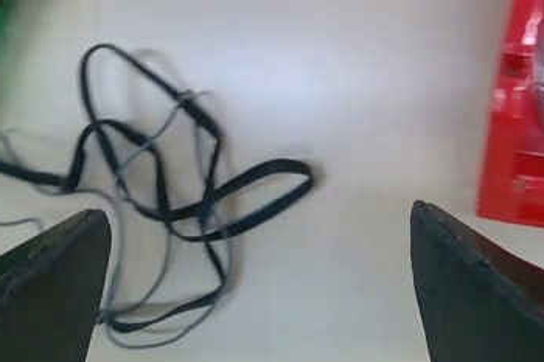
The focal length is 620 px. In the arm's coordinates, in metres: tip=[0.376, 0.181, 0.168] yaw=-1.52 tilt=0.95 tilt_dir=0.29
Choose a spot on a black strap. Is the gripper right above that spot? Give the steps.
Black strap: at (98, 128)
Going straight down, the gripper lands at: (366, 191)
Error right in the picture ~ -0.140 m
Error up in the picture ~ 0.033 m
Picture right, in the arm's axes = (cos(yaw), sin(yaw)) = (cos(-1.52), sin(-1.52)) = (0.051, -0.999)
Picture up, in the arm's axes = (-sin(yaw), cos(yaw)) = (0.999, 0.051)
Move = error right * picture right + error up * picture up = -0.140 * (0.051, -0.999) + 0.033 * (0.999, 0.051) = (0.026, 0.142) m
New position = tip + move = (0.376, 0.181) + (0.026, 0.142) = (0.402, 0.323) m
Distance to move = sqrt(0.026**2 + 0.142**2) = 0.144 m
Lined up (within 0.02 m)? 0.144 >= 0.02, so no
